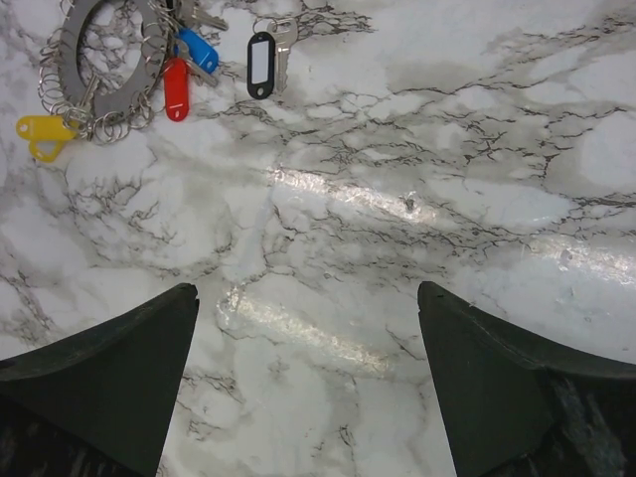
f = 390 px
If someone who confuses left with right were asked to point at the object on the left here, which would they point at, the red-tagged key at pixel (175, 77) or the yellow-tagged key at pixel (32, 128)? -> the red-tagged key
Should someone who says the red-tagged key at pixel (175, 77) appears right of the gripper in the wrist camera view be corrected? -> yes
